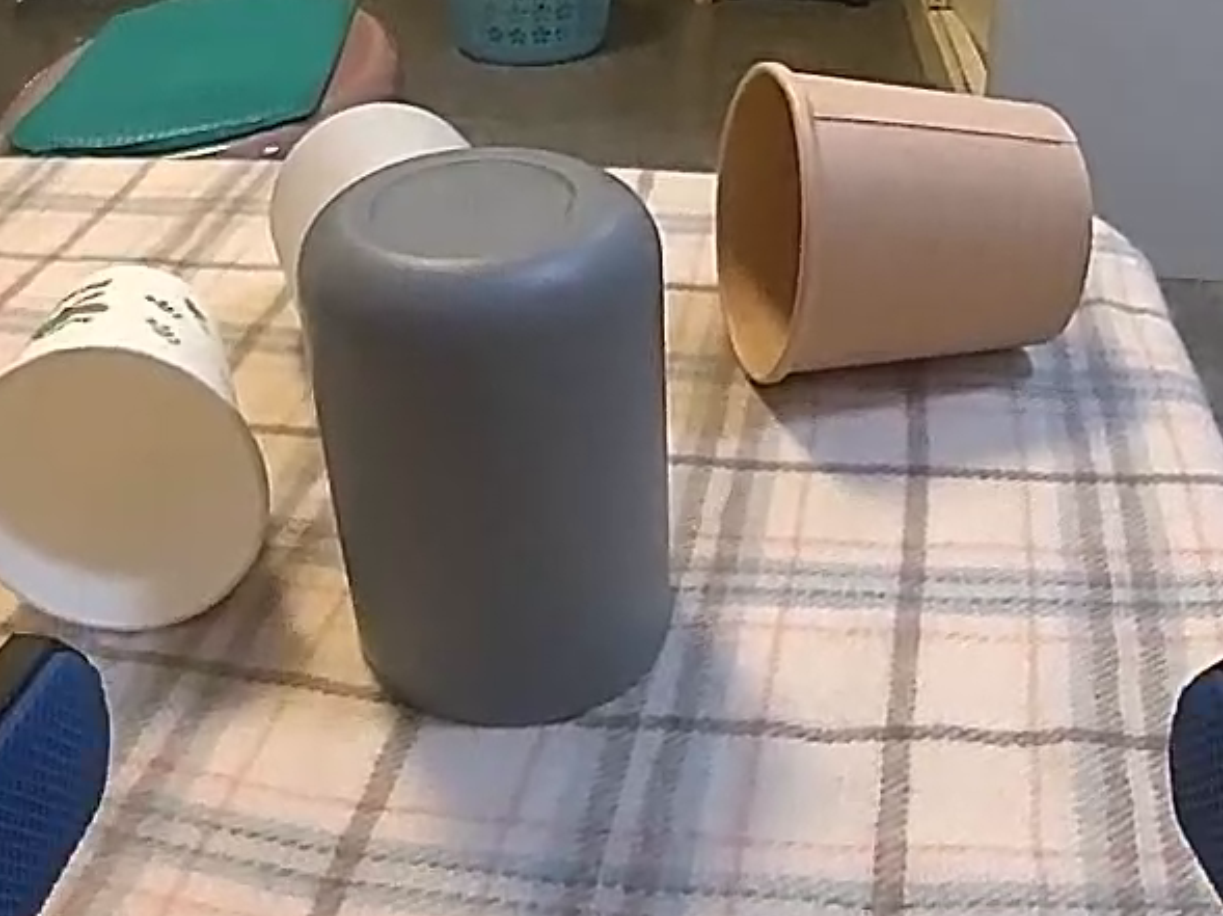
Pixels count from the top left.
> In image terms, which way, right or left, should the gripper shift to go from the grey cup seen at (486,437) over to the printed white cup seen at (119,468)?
left
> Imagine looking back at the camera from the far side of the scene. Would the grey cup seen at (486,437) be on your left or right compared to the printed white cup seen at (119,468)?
left
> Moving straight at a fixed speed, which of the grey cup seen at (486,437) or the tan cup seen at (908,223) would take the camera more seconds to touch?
the tan cup
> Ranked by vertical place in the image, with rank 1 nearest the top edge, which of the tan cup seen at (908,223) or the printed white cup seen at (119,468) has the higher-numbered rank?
the printed white cup
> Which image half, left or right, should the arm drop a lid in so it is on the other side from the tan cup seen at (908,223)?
left
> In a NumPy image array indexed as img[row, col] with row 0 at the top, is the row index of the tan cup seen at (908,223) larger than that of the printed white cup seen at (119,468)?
no
